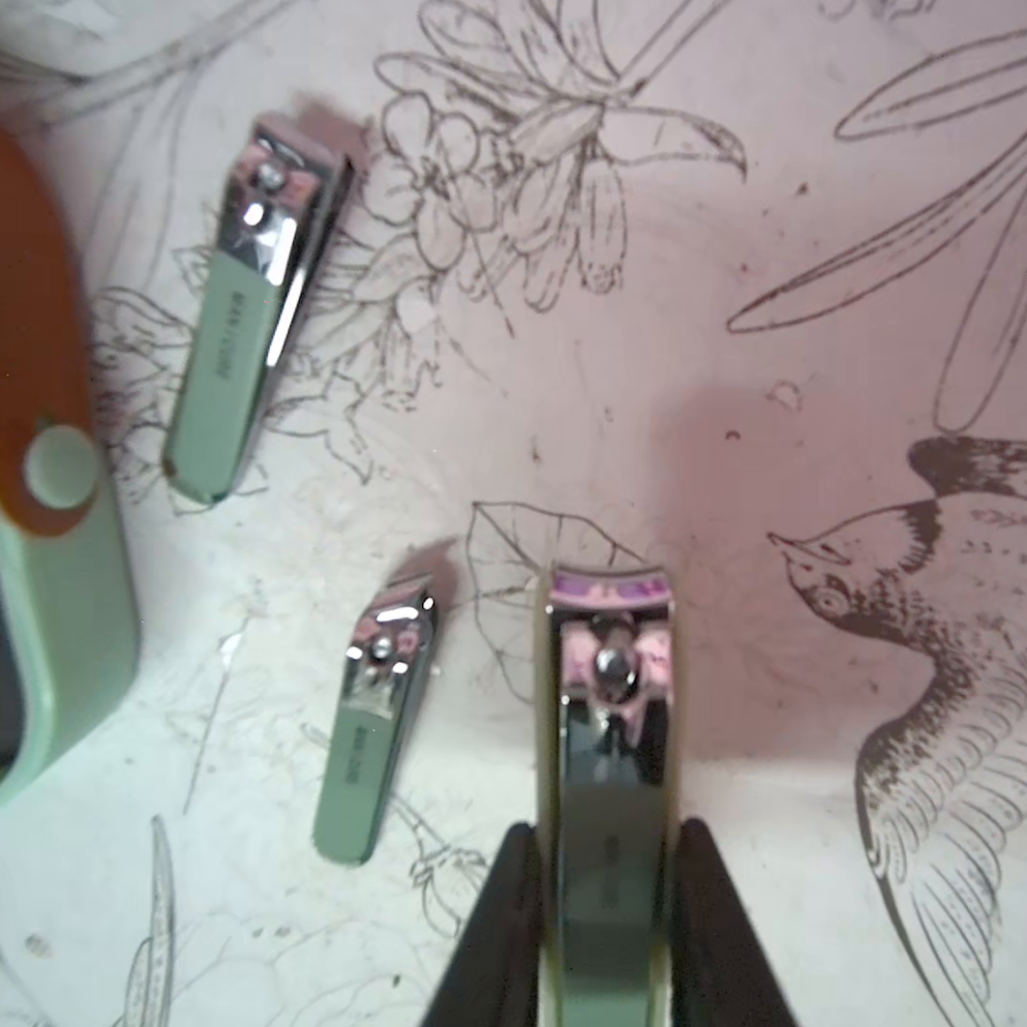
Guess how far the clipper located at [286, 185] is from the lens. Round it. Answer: Approx. 9 cm
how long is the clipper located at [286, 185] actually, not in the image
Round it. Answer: Approx. 6 cm
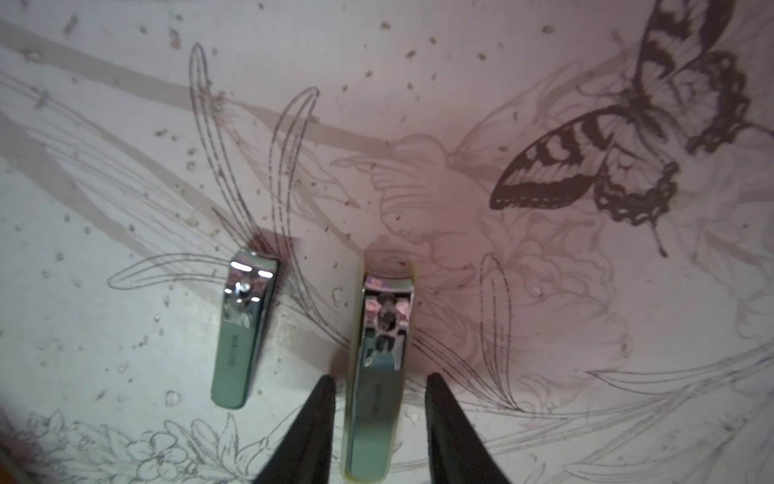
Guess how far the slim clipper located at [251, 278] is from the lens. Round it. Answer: Approx. 8 cm
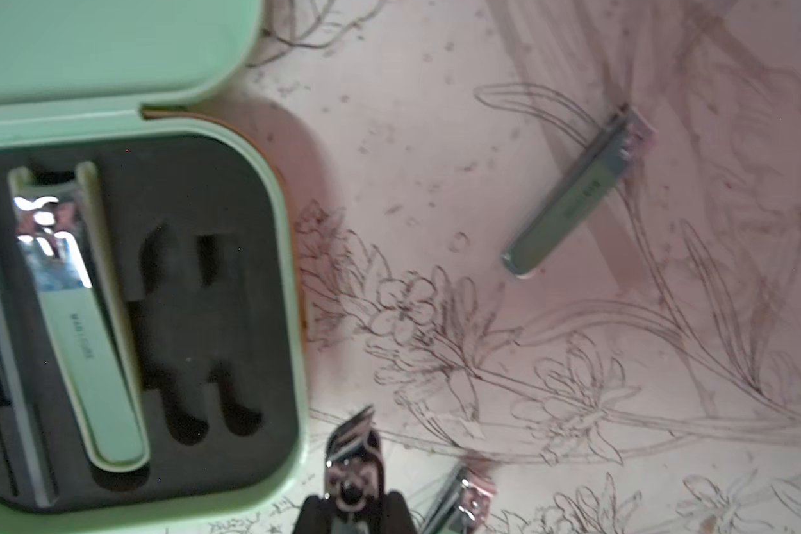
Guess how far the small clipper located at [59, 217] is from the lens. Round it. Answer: Approx. 11 cm
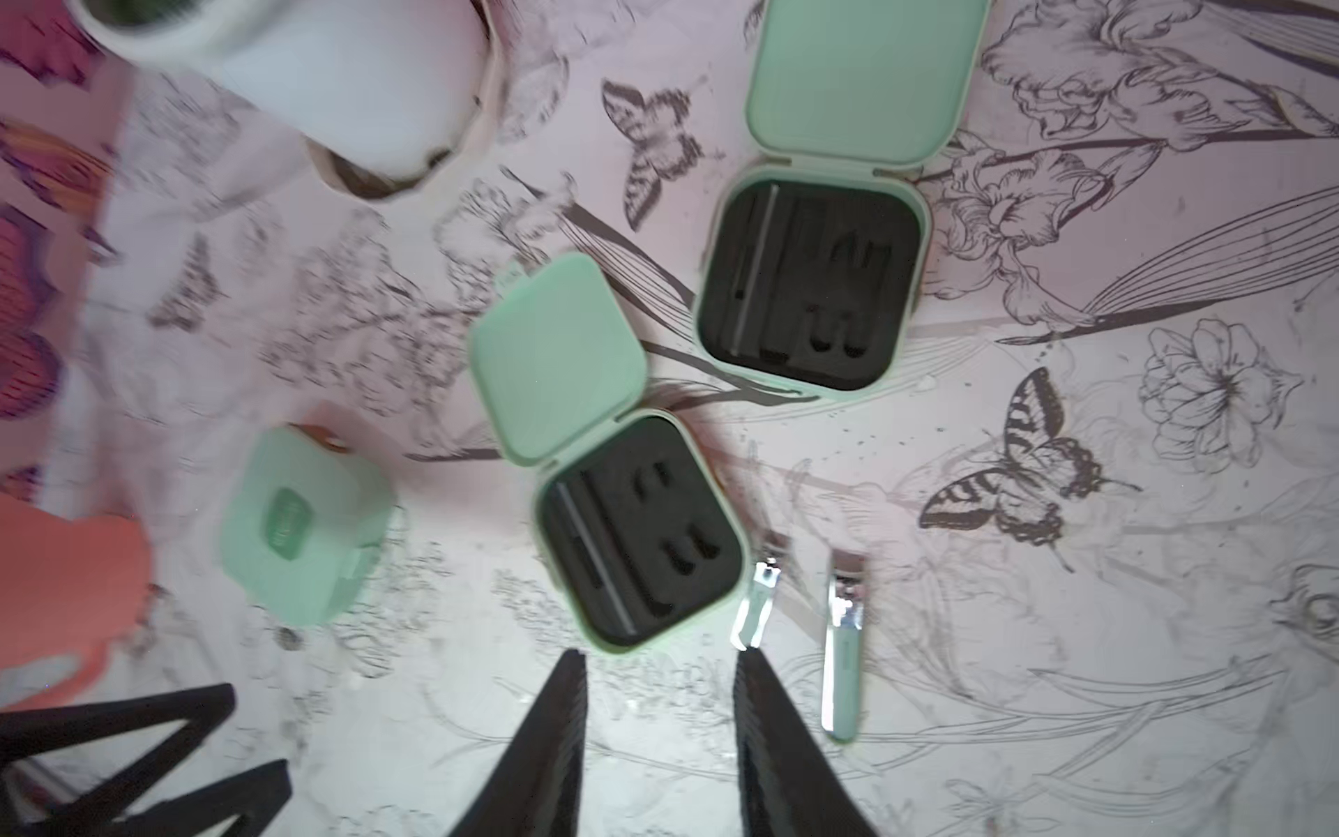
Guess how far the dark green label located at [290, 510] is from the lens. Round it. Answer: Approx. 32 cm
